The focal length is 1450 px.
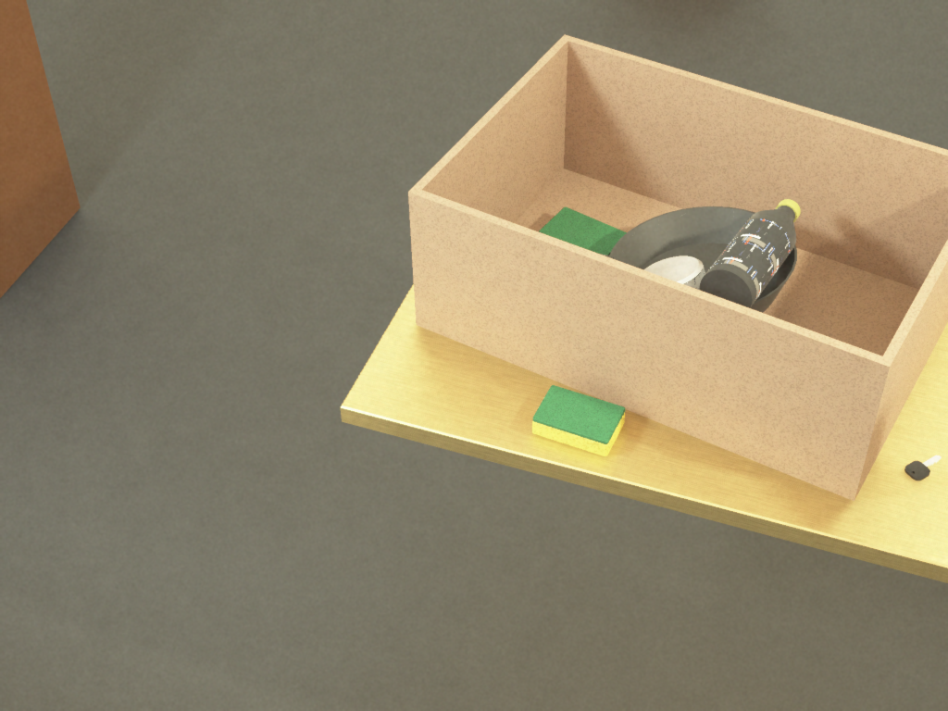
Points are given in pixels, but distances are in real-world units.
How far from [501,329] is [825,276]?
0.466 m

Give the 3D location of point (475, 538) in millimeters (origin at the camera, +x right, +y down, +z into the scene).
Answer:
(2, 309, 2452)

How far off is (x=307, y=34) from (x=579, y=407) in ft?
6.849

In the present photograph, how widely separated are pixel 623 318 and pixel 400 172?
5.138ft

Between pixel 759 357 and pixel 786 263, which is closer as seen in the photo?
pixel 759 357

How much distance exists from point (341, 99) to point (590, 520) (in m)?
1.359

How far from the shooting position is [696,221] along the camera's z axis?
6.363 feet

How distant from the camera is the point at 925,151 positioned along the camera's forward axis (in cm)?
179.6

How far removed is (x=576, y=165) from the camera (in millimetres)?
2114

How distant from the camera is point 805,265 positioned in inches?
77.58

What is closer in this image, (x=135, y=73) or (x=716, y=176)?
(x=716, y=176)

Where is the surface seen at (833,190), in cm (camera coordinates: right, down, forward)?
(47.2, -21.7, 190.4)

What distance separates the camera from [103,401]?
2694 millimetres

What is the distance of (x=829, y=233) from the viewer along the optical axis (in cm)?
195.3

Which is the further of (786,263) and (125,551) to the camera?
(125,551)

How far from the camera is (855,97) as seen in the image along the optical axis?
3.355 meters

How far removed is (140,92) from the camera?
3.412m
